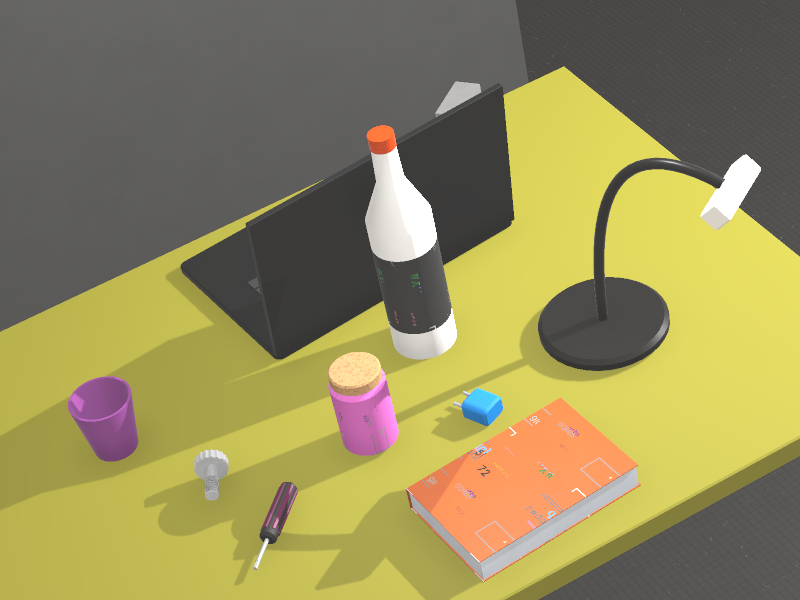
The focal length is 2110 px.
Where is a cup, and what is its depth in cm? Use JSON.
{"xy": [106, 417], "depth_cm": 236.6}
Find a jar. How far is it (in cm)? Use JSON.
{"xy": [362, 404], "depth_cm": 229.8}
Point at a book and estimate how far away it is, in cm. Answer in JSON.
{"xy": [523, 488], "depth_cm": 223.4}
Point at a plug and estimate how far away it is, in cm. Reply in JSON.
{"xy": [481, 406], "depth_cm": 234.9}
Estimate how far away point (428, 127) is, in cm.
242.4
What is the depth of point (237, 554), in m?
2.276
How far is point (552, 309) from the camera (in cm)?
246.2
